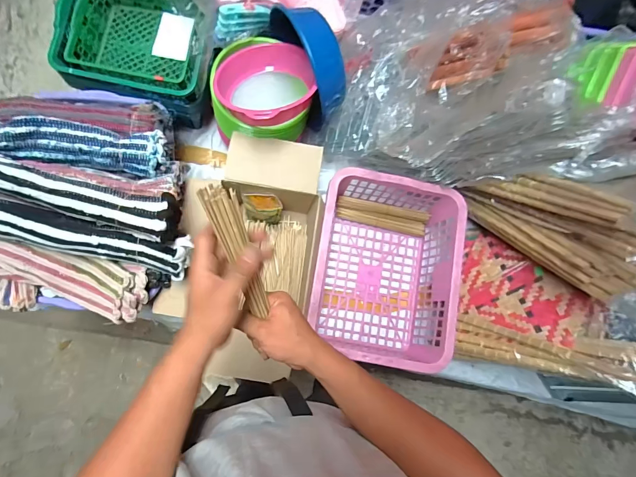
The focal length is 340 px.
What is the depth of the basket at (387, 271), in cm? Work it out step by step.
Edge pixels: (406, 177), (375, 364)
Physical size ≈ 44.2 cm
Apparent size = √((406 − 375)² + (364 − 177)²) = 190 px
Depth = focal length × physical size / apparent size = 340 × 44.2 / 190 = 79.1 cm
